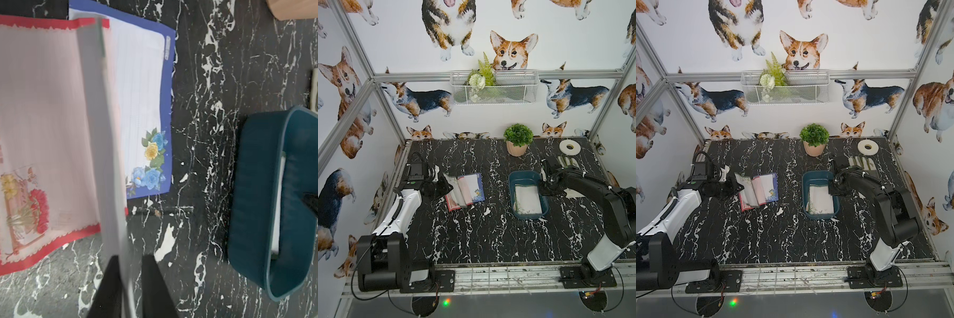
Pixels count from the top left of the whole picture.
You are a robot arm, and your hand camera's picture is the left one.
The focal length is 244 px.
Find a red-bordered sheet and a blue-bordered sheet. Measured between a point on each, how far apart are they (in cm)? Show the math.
Red-bordered sheet: at (19, 129), depth ~ 17.2 cm
Blue-bordered sheet: at (140, 88), depth ~ 23.8 cm
Offset in the image plane ~ 9.5 cm
Depth offset = 23.8 - 17.2 = 6.6 cm
Total distance = sqrt(offset in the image plane**2 + depth offset**2) = sqrt(9.5**2 + 6.6**2) = 11.6 cm
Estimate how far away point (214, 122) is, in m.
0.32
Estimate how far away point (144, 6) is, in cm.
24.1
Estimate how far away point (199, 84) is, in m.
0.30
